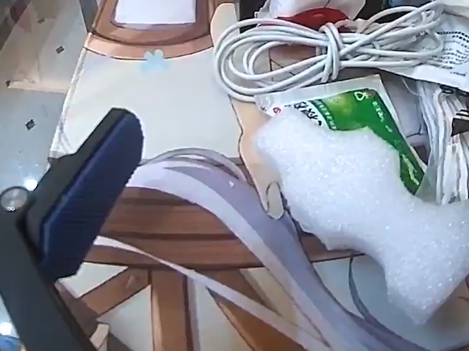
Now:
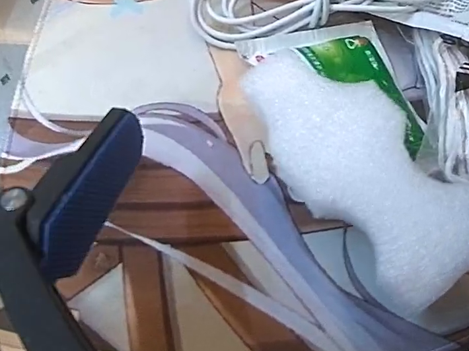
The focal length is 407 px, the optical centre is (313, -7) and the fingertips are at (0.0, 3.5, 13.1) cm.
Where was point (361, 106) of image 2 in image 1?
[361, 149]
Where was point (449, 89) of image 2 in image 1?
[446, 133]
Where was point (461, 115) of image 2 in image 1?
[456, 156]
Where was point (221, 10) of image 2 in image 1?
[242, 67]
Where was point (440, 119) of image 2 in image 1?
[439, 160]
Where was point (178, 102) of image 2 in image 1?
[203, 148]
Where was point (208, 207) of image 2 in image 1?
[229, 238]
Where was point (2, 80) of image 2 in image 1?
[27, 125]
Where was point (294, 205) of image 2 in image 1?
[305, 237]
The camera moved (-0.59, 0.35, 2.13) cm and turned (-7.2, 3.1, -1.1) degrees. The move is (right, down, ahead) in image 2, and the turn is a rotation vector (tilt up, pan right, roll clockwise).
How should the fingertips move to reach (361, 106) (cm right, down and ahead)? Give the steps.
Same point in image 1: (361, 149)
Lens distortion: small
Without the rotation = (361, 149) rotated by (7.2, -3.1, 1.1) degrees = (335, 93)
Shift in x = 335 - 361 = -26 px
Pixels from centre = 335 - 313 = 22 px
Depth = (focal length × move right - pixels from centre × move ahead) / shift = (407 × (-0.59) - 22 × 2.13) / (-26) = (-240.13 - 46.86) / (-26) = -286.99 / (-26) = 11.0 cm
Right of the camera = (x - centre x) × depth / focal length = (361 - 313) × 11.0 / 407 = 1.3 cm
Down from the camera = (y - centre y) × depth / focal length = (106 - (-7)) × 11.0 / 407 = 3.1 cm
Offset = (right, down, depth) - fingertips = (1.3, 3.1, 11.0) - (0.0, 3.5, 13.1) = (1.3, -0.4, -2.1) cm
Between the fingers? yes
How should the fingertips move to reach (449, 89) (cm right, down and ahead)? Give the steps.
Same point in image 1: (446, 133)
Lens distortion: too large to triangulate
Depth ≈ 15.2 cm
Right of the camera ≈ 5.4 cm
Down from the camera ≈ 3.8 cm
Offset = (right, down, depth) - fingertips = (5.4, 3.8, 15.2) - (0.0, 3.5, 13.1) = (5.4, 0.3, 2.1) cm
Between the fingers? no
